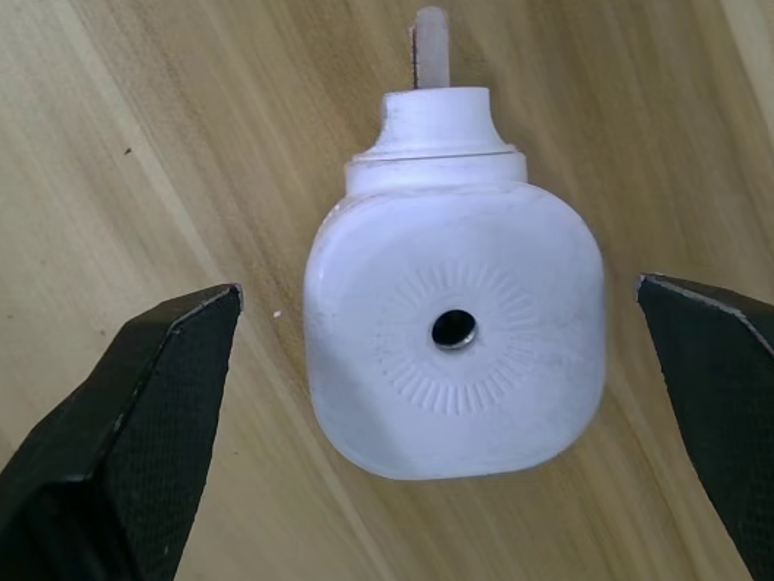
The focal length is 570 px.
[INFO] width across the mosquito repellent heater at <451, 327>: 4.5 centimeters
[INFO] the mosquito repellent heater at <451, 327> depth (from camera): 9.3 centimeters
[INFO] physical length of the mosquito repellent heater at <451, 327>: 8.8 centimeters
